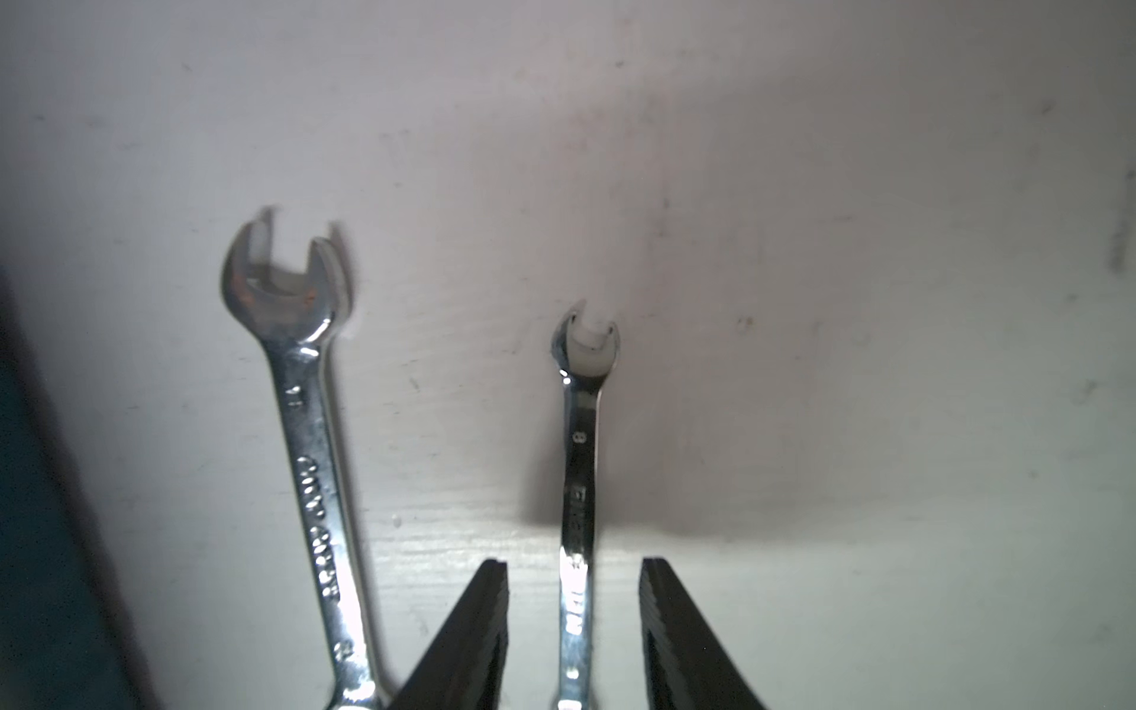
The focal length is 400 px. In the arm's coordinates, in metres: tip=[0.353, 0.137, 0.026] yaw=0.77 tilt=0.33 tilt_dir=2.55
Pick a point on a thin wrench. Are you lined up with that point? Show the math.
Thin wrench: at (580, 442)
Where the gripper would land: (571, 548)
Gap right in the picture ≈ 0.002 m
Gap up in the picture ≈ 0.028 m
Picture right, in the arm's axes = (cos(yaw), sin(yaw)) = (cos(0.77), sin(0.77)) = (0.718, 0.696)
Picture up, in the arm's axes = (-sin(yaw), cos(yaw)) = (-0.696, 0.718)
Move = gap right × picture right + gap up × picture up = 0.002 × (0.718, 0.696) + 0.028 × (-0.696, 0.718) = (-0.018, 0.021) m
Goal = tip + move = (0.353, 0.137) + (-0.018, 0.021) = (0.335, 0.158) m
Distance to move = √((-0.018)² + 0.021²) = 0.028 m
Lined up (within 0.02 m)? 0.028 ≥ 0.02, so no
